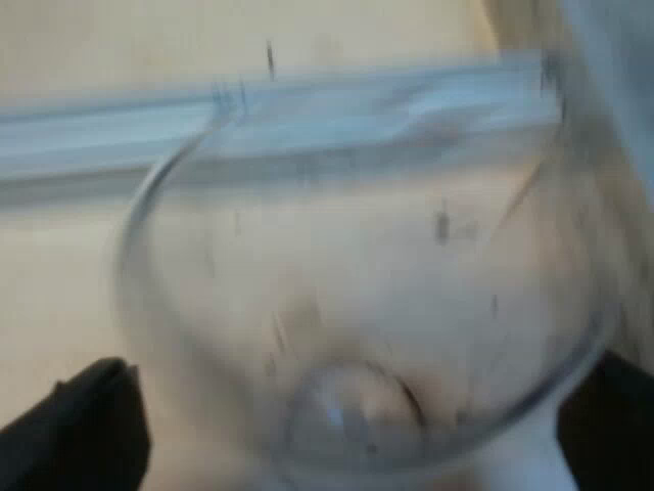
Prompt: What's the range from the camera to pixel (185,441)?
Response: 17.1 cm.

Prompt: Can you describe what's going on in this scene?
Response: A blurry close-up shows a clear, cup-like object in front of a pale beige surface, with a shiny metallic strip running behind it. Dark gripper tips show at the lower left and lower right edges.

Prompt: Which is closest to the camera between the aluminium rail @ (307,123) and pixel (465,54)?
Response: The aluminium rail @ (307,123).

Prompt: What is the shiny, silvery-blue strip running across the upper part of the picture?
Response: It looks like a metal rail or bar.

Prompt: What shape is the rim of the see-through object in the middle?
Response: Its rim is rounded, looking like a wide oval from this angle.

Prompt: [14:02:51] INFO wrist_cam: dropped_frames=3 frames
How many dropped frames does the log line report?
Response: 3 frames

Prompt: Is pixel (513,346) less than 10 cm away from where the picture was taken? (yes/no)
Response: No.

